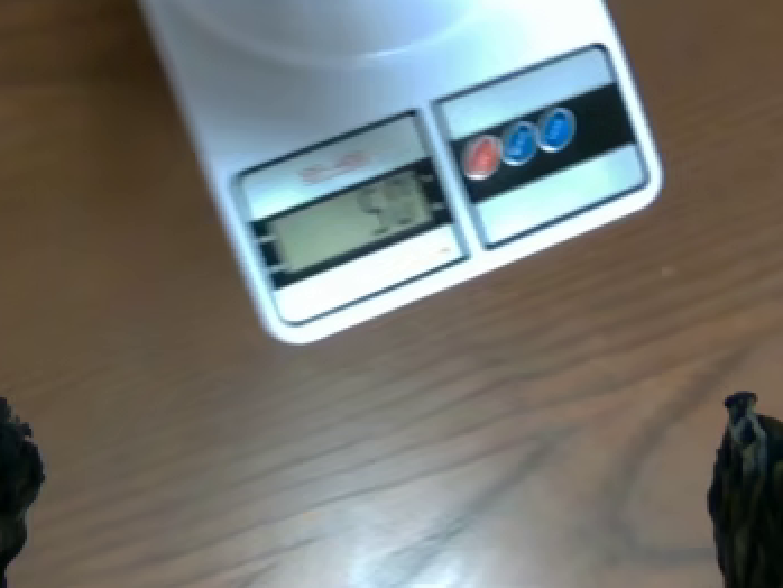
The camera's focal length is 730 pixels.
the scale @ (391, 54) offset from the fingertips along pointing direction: 16 cm
